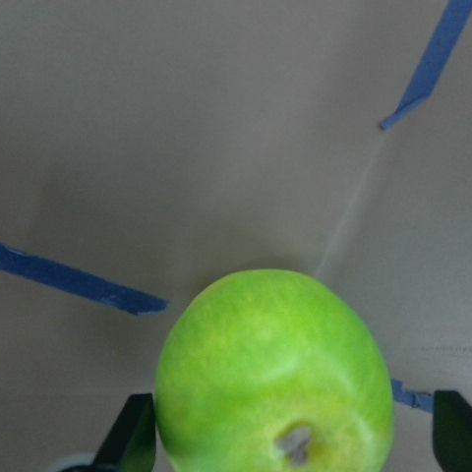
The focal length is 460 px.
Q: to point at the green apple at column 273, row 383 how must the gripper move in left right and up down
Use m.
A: left by 0.007m, up by 0.018m
